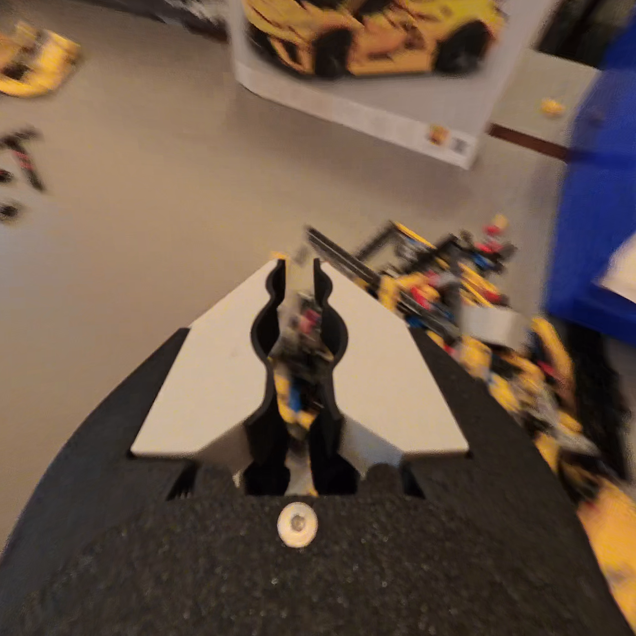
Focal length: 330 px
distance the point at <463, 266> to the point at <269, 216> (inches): 7
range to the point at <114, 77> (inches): 14
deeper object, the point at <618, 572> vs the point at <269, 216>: point at <269, 216>
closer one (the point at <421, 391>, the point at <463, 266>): point at <421, 391>
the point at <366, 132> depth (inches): 13
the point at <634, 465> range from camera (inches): 9
